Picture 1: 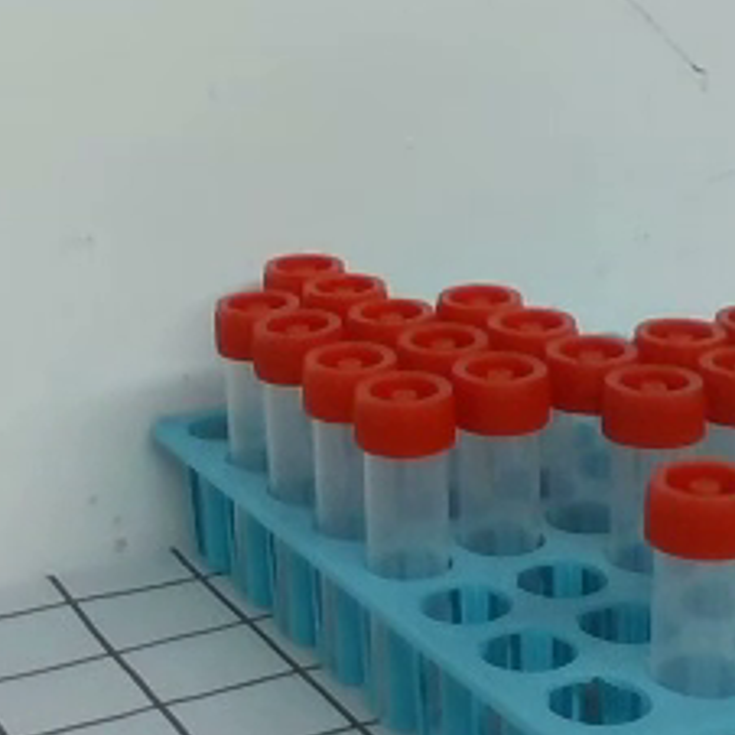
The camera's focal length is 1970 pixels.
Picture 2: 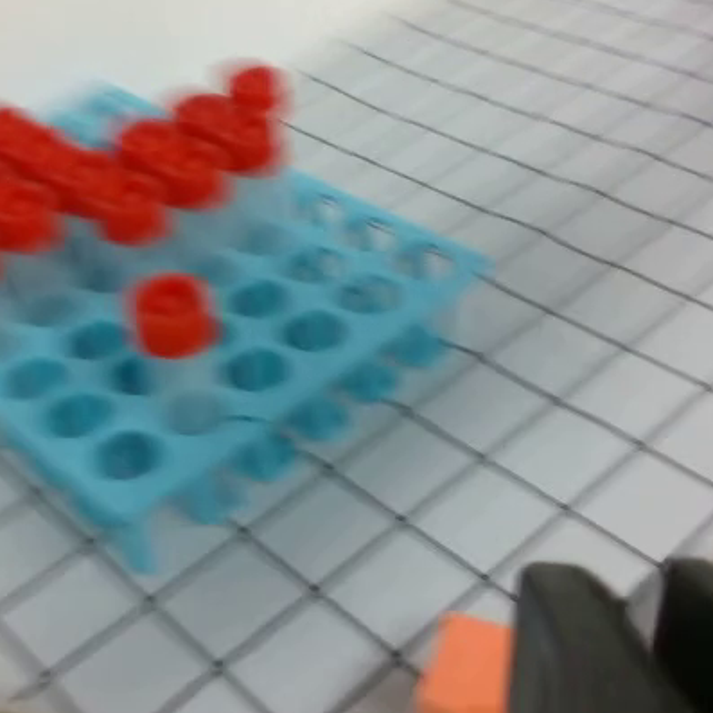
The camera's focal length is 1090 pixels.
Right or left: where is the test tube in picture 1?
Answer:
right
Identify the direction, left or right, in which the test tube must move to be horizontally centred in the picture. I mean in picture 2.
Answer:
right
